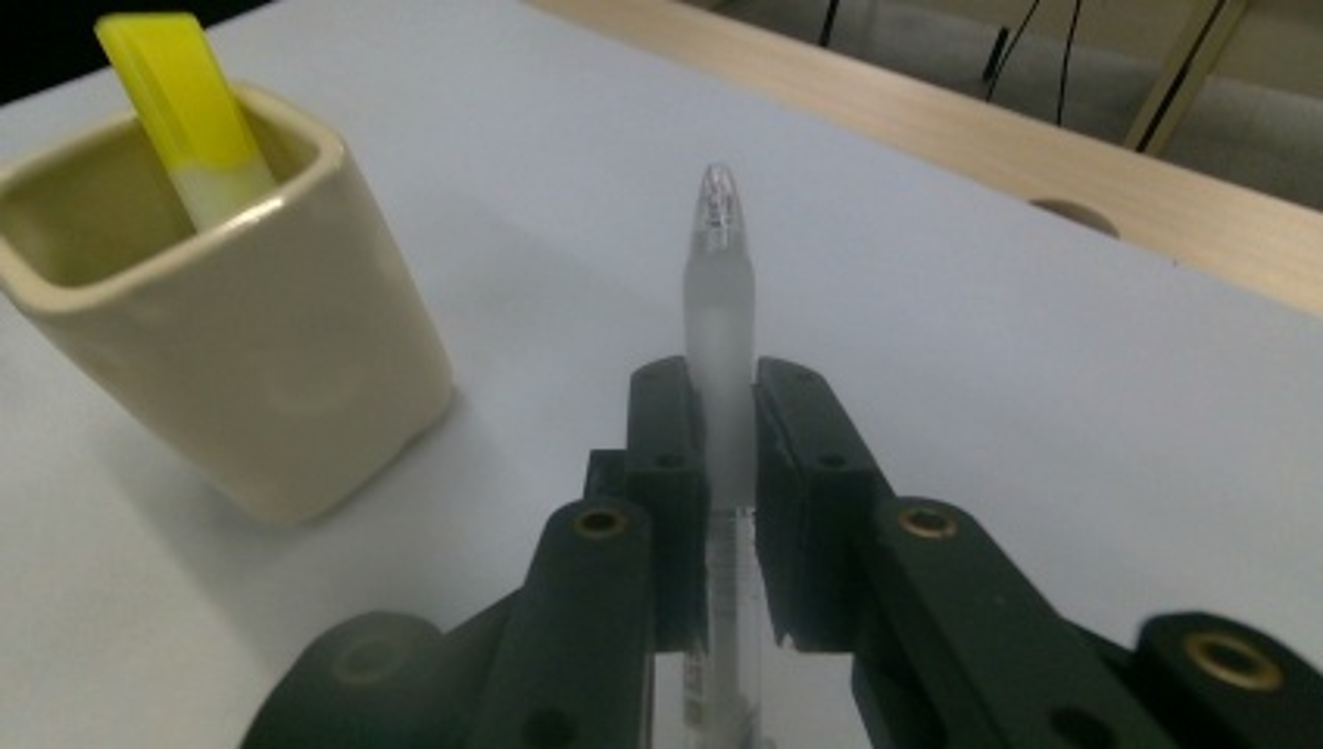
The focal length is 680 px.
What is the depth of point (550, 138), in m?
0.362
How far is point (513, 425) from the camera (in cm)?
24.5
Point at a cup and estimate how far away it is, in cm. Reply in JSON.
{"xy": [235, 341], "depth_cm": 16.6}
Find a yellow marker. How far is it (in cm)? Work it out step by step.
Position in the image: (185, 107)
Endpoints: (146, 127), (229, 85)
Apparent size = sqrt((229 - 146)^2 + (127 - 85)^2) = 93 px
Physical size: about 2.4 cm
Distance = focal length * physical size / apparent size = 680 * 2.4 / 93 = 17.5 cm
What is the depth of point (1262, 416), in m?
0.228
